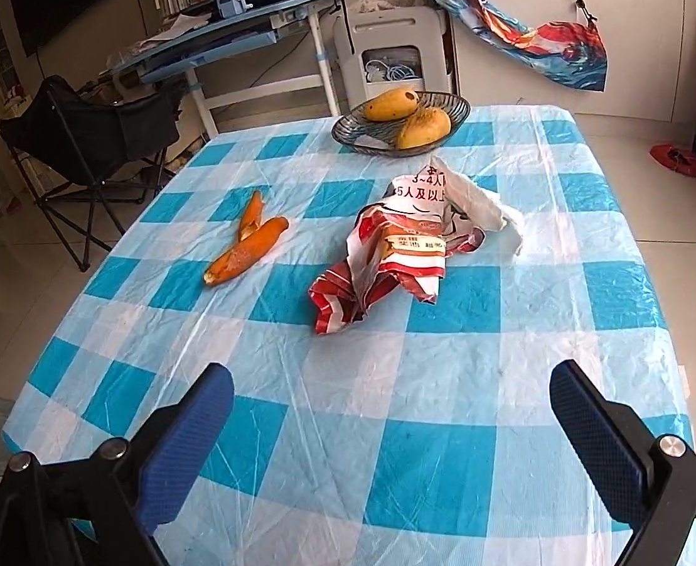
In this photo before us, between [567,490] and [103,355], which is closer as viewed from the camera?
[567,490]

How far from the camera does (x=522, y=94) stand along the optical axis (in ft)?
3.424

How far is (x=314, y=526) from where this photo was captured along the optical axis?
0.151 metres

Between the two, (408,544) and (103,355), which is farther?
(103,355)

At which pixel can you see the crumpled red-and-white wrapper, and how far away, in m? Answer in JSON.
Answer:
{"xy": [400, 249], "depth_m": 0.197}

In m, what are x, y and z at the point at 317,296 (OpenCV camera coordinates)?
(-0.018, 0.008, 0.230)

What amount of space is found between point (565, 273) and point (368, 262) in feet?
0.406

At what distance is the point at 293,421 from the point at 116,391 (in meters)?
0.144

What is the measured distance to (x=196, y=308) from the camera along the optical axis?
0.277 meters

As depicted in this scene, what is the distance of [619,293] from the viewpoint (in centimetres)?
18.9

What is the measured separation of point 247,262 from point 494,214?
0.600ft

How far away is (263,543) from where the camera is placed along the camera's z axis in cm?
14.8

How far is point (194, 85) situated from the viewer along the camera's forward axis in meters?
1.341

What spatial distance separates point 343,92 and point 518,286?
126.6cm

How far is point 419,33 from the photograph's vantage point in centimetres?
99.3

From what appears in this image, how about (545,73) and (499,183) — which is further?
(545,73)

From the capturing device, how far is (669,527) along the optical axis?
0.037 meters

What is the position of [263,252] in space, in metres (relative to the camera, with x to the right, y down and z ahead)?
(-0.066, -0.023, 0.296)

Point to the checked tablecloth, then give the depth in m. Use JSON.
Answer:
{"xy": [454, 441], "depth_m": 0.165}

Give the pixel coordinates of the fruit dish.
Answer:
(400, 124)

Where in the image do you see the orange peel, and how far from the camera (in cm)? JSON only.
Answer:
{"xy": [246, 246], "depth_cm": 28.8}
